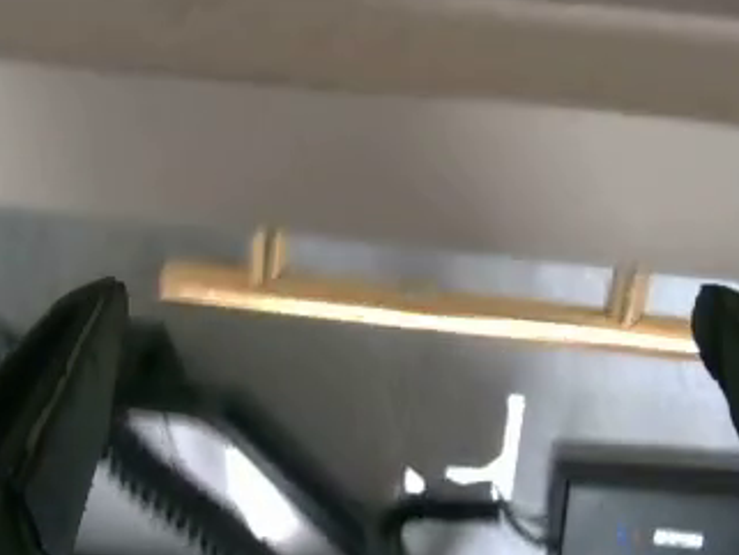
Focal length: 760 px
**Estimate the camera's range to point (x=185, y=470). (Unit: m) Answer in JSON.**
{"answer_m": 0.420}

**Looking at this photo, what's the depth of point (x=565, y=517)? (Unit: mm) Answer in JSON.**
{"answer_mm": 629}

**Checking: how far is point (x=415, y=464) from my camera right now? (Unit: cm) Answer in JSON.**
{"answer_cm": 65.9}

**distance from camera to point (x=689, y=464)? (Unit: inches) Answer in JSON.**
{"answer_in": 25.0}

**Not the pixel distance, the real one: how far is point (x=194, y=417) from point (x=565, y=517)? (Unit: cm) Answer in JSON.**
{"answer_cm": 35.7}

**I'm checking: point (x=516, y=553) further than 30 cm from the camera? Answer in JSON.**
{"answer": true}

